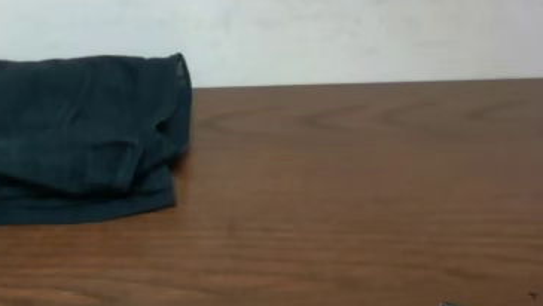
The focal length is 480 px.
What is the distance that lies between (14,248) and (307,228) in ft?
0.735

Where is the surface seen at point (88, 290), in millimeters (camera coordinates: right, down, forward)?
(-123, 93, 309)

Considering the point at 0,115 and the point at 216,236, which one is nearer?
the point at 216,236

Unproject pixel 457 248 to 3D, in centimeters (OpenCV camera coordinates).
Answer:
(13.8, 7.2, 38.4)

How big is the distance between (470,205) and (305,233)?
151 millimetres

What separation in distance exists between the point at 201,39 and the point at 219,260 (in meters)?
0.318

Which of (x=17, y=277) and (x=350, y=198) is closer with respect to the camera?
(x=17, y=277)

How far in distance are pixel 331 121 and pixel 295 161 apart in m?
0.099

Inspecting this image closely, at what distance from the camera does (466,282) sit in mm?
353

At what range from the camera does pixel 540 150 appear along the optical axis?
20.85 inches

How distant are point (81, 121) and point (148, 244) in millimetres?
167

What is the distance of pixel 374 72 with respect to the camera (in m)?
0.644

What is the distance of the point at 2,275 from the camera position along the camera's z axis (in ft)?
1.016

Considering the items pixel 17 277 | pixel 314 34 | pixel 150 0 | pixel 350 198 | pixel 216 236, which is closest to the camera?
pixel 17 277

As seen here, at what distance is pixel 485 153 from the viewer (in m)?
0.514

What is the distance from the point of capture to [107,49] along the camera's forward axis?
55.7cm

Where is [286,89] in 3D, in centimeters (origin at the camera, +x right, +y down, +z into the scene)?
(1.6, -7.9, 61.6)

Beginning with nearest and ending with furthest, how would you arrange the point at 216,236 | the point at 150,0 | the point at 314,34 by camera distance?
the point at 216,236 → the point at 150,0 → the point at 314,34

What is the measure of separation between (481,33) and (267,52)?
10.67 inches

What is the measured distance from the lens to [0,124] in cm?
42.4

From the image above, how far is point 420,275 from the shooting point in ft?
1.163

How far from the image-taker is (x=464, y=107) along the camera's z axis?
60.7cm

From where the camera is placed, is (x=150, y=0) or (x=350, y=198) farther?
(x=150, y=0)
